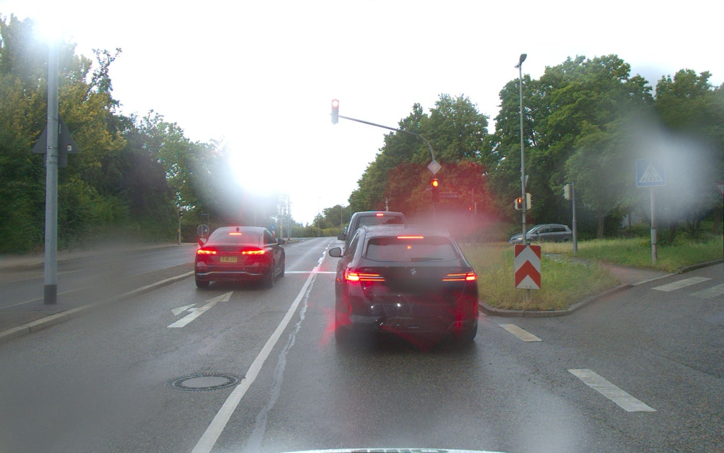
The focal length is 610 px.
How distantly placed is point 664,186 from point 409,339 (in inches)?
666

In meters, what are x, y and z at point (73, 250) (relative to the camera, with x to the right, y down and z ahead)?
(-15.52, 1.39, 32.11)

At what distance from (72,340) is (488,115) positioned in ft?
199

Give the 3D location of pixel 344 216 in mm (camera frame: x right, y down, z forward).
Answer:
(-283, -79, 7376)

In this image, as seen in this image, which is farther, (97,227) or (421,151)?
(421,151)

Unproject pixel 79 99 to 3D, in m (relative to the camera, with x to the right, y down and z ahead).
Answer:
(-15.32, -6.27, 32.37)

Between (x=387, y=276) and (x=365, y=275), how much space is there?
26cm

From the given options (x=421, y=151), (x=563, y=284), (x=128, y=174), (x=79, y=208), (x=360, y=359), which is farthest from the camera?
(x=421, y=151)

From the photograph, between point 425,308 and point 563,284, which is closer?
point 425,308

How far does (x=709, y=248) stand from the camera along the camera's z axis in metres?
22.9

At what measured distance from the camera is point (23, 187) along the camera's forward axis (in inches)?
1070

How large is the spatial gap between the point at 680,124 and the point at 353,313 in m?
20.3

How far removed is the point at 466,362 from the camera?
23.7 feet

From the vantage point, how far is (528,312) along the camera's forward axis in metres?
7.23

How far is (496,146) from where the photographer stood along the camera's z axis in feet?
185

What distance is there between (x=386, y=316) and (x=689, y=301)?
296 inches

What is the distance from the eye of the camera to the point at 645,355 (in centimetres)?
706

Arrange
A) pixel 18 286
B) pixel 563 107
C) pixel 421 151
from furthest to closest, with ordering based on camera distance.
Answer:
pixel 421 151, pixel 563 107, pixel 18 286

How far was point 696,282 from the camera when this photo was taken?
14947mm

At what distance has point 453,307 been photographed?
24.3 feet

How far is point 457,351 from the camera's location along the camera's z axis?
723cm

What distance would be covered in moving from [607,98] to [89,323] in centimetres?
4238

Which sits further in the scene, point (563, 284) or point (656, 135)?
point (656, 135)
